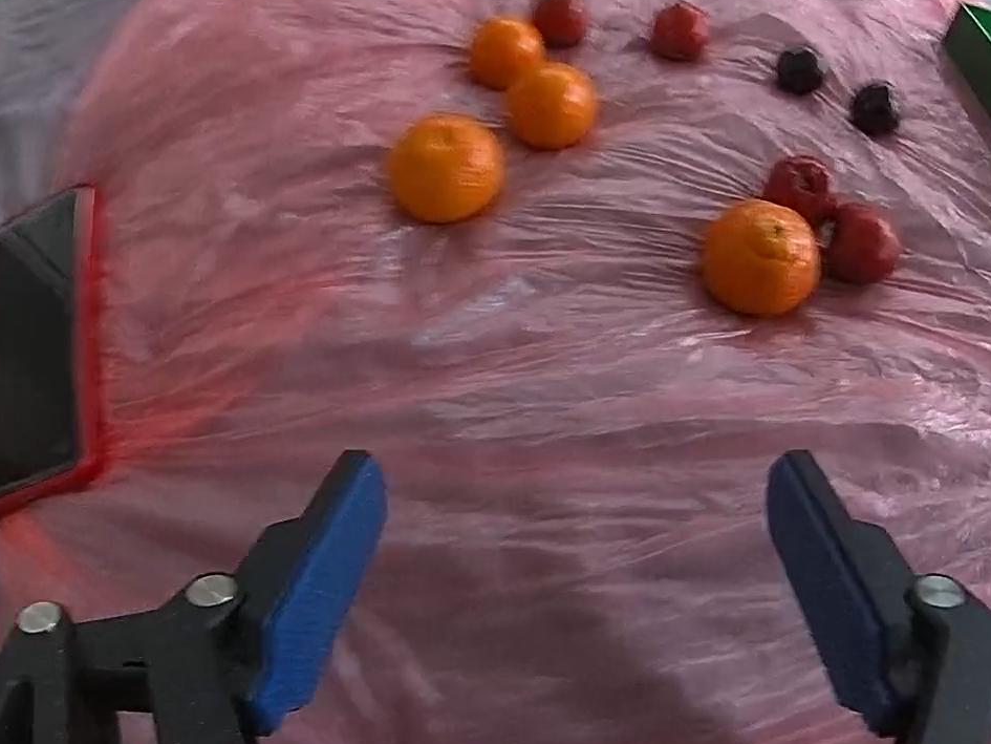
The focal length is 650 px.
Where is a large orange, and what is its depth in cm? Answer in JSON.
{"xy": [762, 261], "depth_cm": 22.3}
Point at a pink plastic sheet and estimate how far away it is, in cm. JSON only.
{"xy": [576, 687], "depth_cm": 15.7}
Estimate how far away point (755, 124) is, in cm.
28.9
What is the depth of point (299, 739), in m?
0.144
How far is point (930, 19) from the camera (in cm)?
37.3
